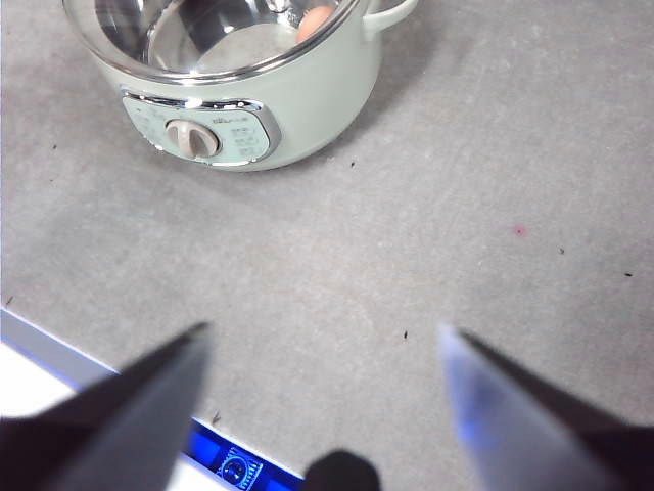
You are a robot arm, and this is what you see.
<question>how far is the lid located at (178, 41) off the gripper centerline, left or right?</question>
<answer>For the lid located at (178, 41): 5.9 inches left.</answer>
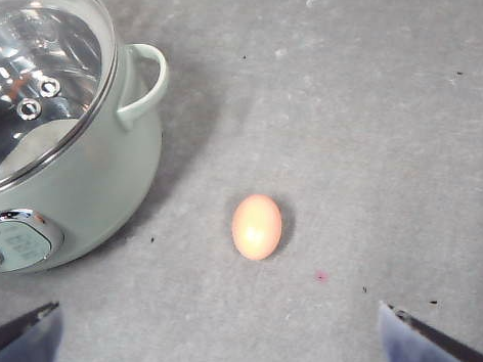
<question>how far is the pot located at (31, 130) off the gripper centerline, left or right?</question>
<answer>For the pot located at (31, 130): 8.3 inches left.</answer>
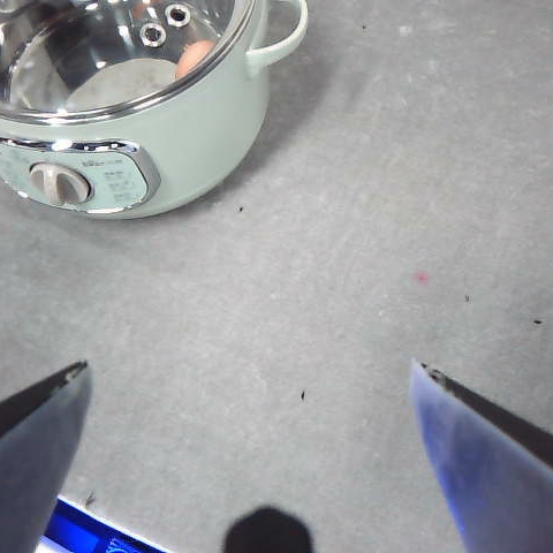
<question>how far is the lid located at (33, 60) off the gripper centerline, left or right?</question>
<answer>For the lid located at (33, 60): 7.6 inches left.</answer>
